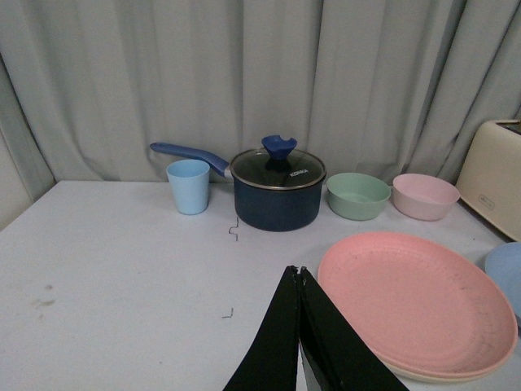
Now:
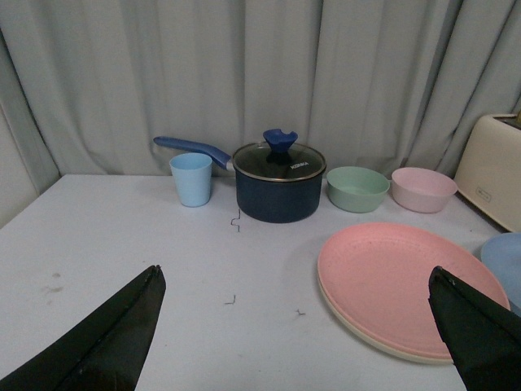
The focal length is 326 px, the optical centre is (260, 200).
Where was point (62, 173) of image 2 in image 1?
[57, 180]
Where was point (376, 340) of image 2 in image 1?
[378, 358]
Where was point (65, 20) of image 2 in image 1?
[59, 25]
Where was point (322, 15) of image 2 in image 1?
[322, 20]
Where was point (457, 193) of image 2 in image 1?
[459, 200]
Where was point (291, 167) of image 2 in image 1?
[291, 174]
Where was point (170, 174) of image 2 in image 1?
[167, 181]
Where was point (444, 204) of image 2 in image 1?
[446, 211]
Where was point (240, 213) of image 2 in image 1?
[238, 220]
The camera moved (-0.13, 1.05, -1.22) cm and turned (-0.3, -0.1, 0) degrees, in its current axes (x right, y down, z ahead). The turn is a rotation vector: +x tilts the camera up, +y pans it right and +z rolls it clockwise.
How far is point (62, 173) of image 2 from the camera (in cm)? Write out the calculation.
Match in image 1: (57, 180)
Lens distortion: small
Corrected for the turn = (57, 180) rotated by (0.3, 0.1, 0) degrees = (58, 178)
Parallax in y = 178 - 173 = 5 px, too small to triangulate
Estimated depth ≈ 70.9 cm
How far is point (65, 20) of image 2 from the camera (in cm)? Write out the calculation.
Match in image 1: (59, 25)
Lens distortion: small
Corrected for the turn = (59, 25) rotated by (0.3, 0.1, 0) degrees = (59, 23)
Parallax in x = 59 - 65 = -6 px, too small to triangulate
Estimated depth ≈ 53.2 cm
